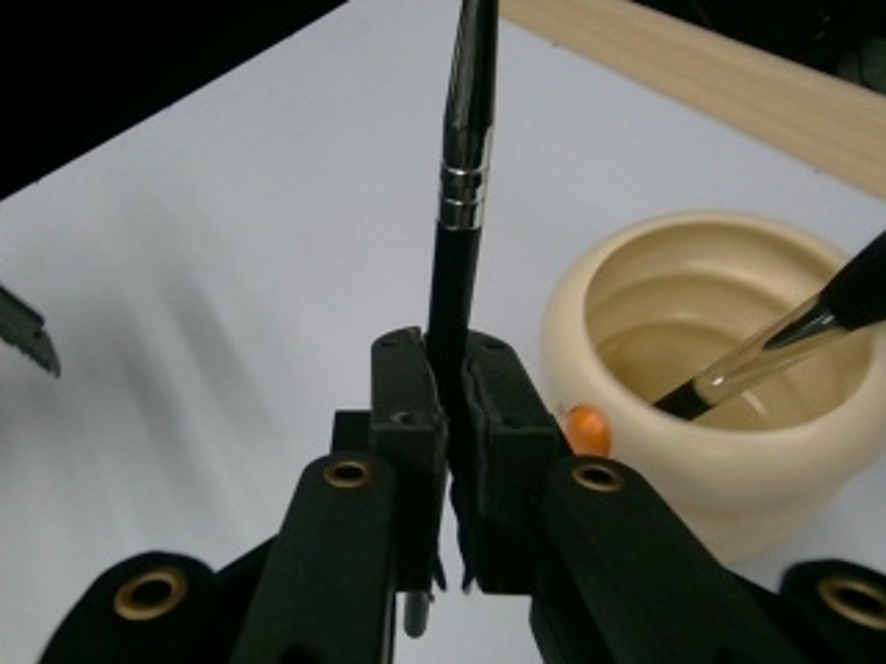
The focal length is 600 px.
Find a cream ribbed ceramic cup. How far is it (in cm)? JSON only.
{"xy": [685, 283], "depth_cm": 23.0}
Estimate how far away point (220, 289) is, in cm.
38.0
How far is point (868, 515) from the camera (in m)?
0.23
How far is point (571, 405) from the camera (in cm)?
18.2
